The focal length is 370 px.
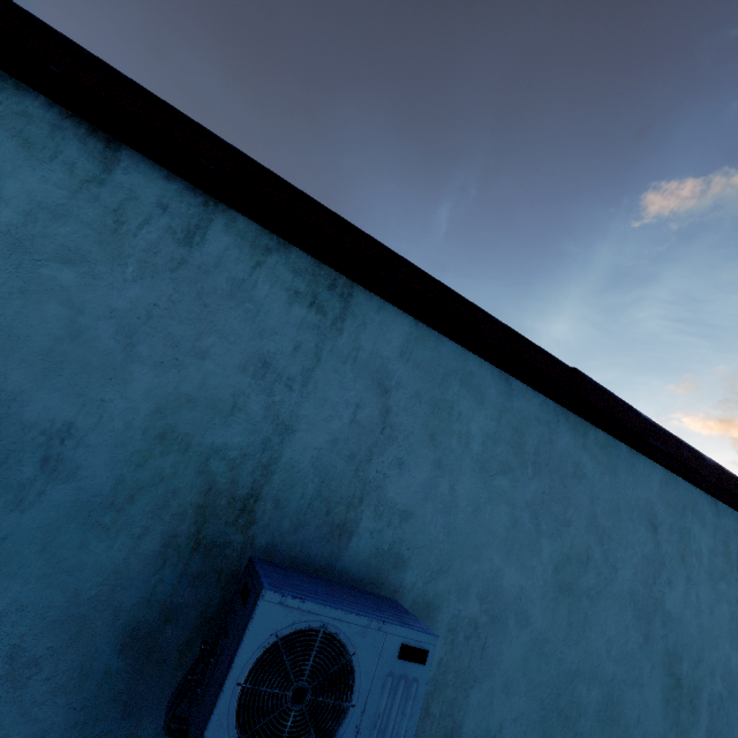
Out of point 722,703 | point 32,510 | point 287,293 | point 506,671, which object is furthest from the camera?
point 722,703

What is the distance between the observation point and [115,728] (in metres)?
1.37

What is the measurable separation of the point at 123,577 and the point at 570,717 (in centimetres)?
264

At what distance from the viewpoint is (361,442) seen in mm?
1958

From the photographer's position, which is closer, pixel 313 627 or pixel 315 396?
pixel 313 627

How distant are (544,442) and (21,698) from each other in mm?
2772

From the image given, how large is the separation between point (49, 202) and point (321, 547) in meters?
1.93

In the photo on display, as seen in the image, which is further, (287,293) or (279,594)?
(287,293)

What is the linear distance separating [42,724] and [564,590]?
2.63 meters

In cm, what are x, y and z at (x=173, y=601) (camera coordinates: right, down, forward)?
(-80, 95, 151)

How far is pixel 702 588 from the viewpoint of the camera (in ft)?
9.71

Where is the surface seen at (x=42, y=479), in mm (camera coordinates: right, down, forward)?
(-1241, 418, 1400)

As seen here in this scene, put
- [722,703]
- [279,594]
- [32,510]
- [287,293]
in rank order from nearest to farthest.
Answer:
[279,594] → [32,510] → [287,293] → [722,703]

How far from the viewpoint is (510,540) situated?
225cm

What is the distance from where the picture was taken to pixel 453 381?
2.27 m

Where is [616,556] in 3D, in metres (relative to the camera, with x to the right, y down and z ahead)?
(1.75, 1.33, 2.61)

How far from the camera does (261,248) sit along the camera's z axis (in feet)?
6.24

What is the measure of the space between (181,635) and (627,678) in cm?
285

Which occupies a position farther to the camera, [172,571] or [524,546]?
[524,546]

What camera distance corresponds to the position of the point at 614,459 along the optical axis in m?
2.77

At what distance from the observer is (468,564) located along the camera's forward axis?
211 centimetres

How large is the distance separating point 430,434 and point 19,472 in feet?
6.01

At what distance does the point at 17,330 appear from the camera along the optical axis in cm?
144
